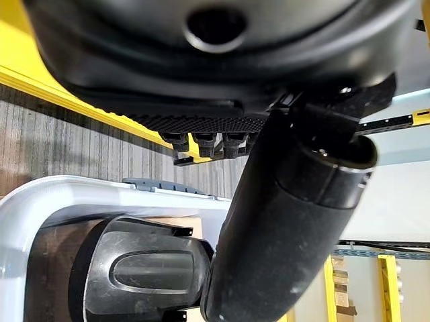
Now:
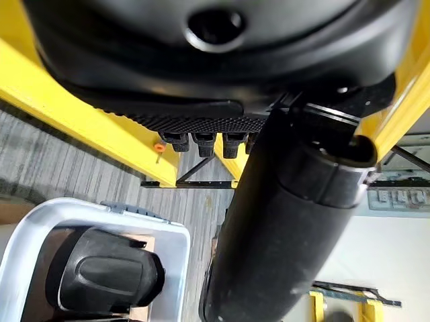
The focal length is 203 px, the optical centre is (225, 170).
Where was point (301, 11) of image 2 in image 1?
on the gripper
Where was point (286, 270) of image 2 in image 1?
on the gripper
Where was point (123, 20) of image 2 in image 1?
on the gripper
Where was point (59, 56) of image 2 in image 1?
on the gripper
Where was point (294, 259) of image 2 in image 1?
on the gripper
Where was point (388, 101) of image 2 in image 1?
on the gripper
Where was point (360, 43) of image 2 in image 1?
on the gripper
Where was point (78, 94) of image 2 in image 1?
on the gripper
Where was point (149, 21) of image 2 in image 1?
on the gripper
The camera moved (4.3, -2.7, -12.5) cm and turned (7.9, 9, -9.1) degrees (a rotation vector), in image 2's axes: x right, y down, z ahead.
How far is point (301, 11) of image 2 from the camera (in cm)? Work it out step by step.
Same point in image 1: it moves with the camera, so can't triangulate
Depth ≈ 3.9 cm
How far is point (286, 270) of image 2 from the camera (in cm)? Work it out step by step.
Same point in image 1: it moves with the camera, so can't triangulate
Depth ≈ 5.9 cm
